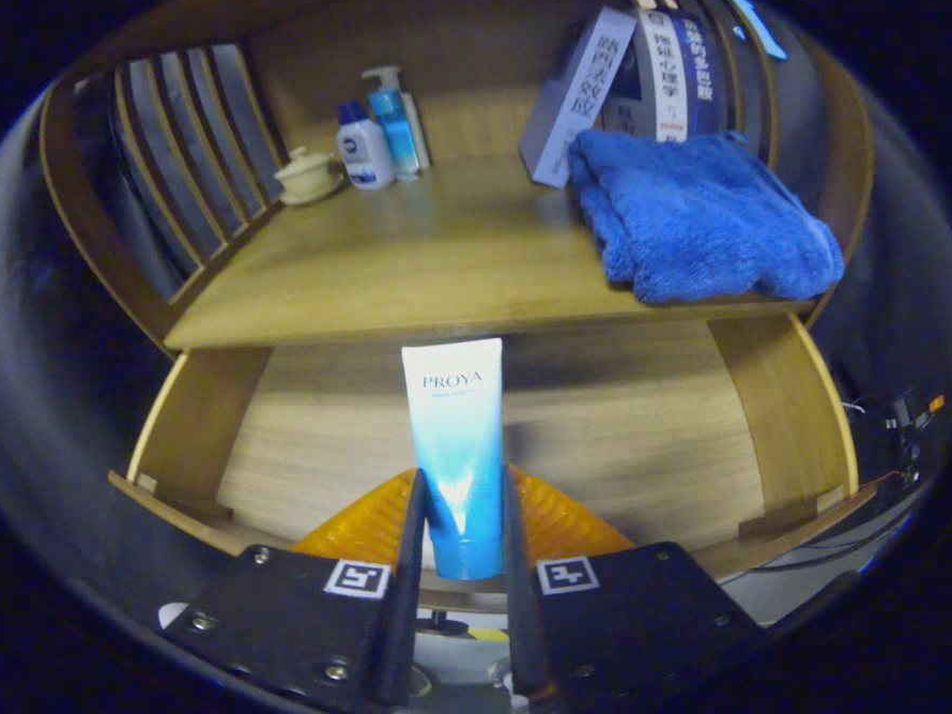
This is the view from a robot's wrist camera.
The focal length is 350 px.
Input: Rejecting the object shown lower in the frame, which of the blue cap at column 351, row 110 or the soft plastic tube would be chosen?
Output: the blue cap
Input: If you scatter-plot the objects' pixel coordinates on matplotlib's default y-up axes without inverting them, which of the soft plastic tube or the blue cap at column 351, row 110 is plotted lower?
Output: the blue cap
